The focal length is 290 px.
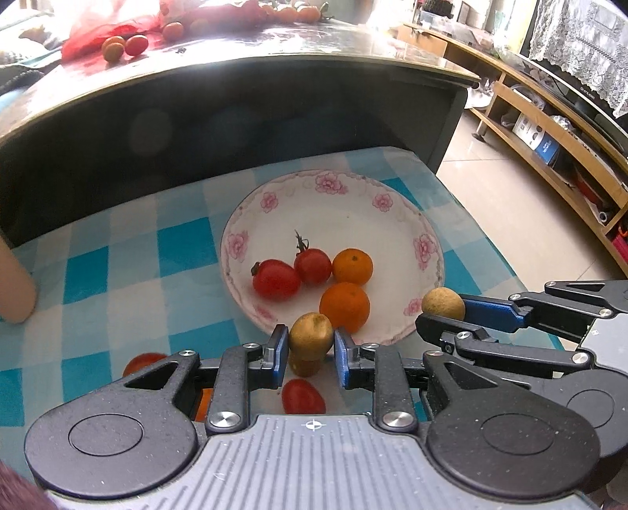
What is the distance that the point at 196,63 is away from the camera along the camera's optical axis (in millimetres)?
186

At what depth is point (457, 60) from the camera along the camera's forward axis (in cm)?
114.8

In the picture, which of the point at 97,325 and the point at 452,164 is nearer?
the point at 97,325

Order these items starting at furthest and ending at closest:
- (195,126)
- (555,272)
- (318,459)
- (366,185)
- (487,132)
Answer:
(487,132), (555,272), (366,185), (195,126), (318,459)

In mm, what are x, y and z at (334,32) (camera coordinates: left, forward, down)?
(-33, 345, -358)

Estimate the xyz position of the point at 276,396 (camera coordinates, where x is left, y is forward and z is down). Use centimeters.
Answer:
(2.6, 19.5, 9.4)

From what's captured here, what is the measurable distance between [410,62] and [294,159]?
0.587ft

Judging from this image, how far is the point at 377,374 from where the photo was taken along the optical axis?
3.37 inches

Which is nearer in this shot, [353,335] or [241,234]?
[353,335]

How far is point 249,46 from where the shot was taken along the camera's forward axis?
22.7cm

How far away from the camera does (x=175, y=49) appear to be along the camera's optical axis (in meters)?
0.235

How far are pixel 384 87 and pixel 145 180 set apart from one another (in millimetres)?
282

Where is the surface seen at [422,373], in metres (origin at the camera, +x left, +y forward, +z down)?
(-0.039, 0.093, 0.038)

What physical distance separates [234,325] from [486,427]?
0.200 metres

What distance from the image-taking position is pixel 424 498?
0.037 metres

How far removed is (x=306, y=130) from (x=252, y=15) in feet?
0.769

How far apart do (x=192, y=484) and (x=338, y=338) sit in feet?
0.321

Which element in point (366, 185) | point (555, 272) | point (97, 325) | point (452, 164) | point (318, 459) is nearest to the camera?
point (318, 459)

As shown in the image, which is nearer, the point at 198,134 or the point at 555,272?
the point at 198,134

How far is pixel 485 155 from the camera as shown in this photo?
3.437 ft

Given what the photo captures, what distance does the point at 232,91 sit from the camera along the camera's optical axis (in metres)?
0.227

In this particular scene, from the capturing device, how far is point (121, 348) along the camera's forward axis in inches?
7.70

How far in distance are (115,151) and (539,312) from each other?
1.180 feet
